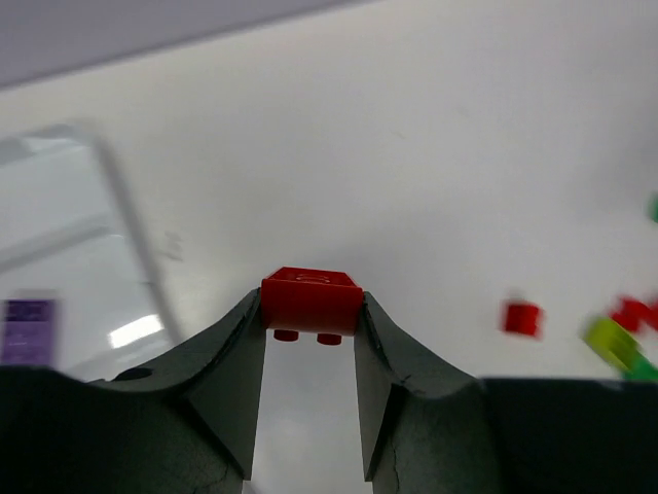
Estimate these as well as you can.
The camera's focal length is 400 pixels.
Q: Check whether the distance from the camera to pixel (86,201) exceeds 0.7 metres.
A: Nope
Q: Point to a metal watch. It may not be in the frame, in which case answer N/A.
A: N/A
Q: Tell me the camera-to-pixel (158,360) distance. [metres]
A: 0.084 metres
